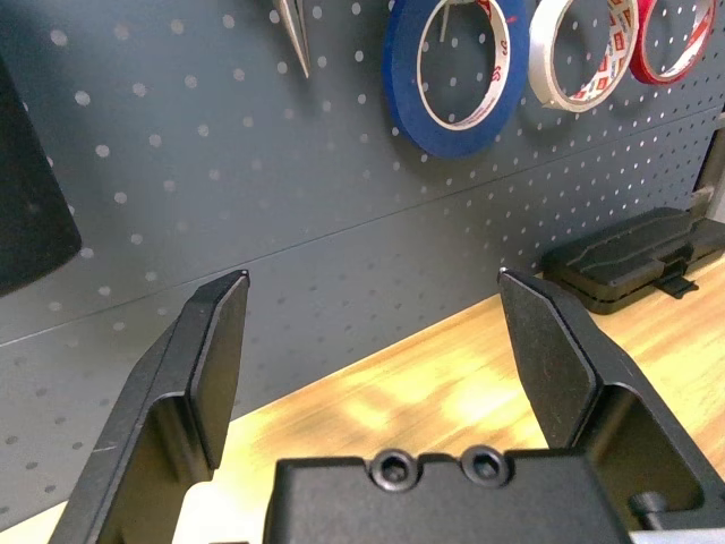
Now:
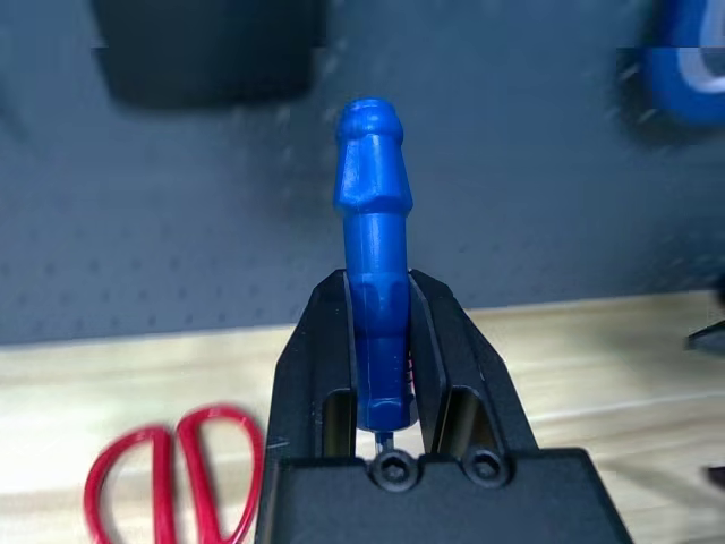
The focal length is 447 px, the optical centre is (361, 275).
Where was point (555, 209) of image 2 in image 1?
[393, 264]
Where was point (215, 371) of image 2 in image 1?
hidden
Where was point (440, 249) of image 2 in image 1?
[307, 329]
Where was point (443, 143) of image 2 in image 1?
[275, 240]
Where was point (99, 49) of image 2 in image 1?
out of view
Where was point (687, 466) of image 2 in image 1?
hidden
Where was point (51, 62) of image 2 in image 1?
out of view
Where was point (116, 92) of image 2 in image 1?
out of view
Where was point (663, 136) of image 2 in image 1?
[452, 186]
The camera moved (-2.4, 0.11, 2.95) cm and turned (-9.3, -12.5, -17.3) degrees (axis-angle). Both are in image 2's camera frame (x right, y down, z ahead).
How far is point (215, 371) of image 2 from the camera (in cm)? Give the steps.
Match in image 1: hidden, so can't triangulate
Estimated depth ≈ 29.4 cm
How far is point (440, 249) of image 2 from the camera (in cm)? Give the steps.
Match in image 1: (307, 329)
Lens distortion: small
Without the rotation = (307, 329) rotated by (9.3, 12.5, 17.3) degrees = (401, 253)
Disparity in x = 401 - 440 = -39 px
Pixels from centre = 401 - 361 = 40 px
Depth = (focal length · move right - pixels from centre · move ahead) / disparity = (447 · (-2.4) - 40 · 2.95) / (-39) = (-1072.8 - 118) / (-39) = -1190.8 / (-39) = 30.5 cm
